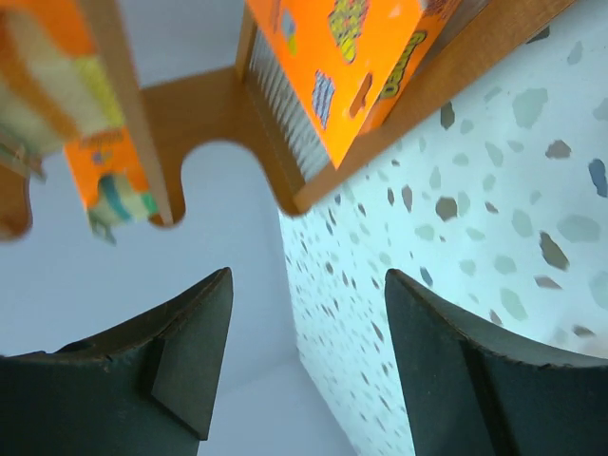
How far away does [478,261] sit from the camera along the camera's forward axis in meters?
0.234

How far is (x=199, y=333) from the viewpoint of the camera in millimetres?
105

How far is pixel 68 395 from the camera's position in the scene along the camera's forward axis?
0.051 meters

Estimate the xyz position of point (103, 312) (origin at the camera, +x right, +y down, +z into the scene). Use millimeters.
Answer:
(-317, 119, 563)

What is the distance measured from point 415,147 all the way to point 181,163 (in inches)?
10.04

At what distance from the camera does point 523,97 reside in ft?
0.549

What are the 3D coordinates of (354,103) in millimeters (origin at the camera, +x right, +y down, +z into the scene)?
(19, -59, 168)

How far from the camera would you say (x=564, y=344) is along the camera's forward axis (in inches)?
7.86

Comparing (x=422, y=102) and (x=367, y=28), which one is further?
(x=422, y=102)

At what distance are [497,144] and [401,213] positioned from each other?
0.107 m

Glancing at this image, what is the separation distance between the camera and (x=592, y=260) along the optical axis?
0.553ft

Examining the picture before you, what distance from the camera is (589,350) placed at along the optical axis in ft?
0.614

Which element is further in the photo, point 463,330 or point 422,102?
point 422,102

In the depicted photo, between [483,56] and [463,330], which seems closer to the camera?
[463,330]

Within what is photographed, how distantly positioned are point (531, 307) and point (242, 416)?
81.3cm

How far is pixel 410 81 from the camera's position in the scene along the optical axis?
0.189m

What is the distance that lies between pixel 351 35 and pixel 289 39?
59 millimetres

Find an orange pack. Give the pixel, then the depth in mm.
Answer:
[342, 57], 163 mm
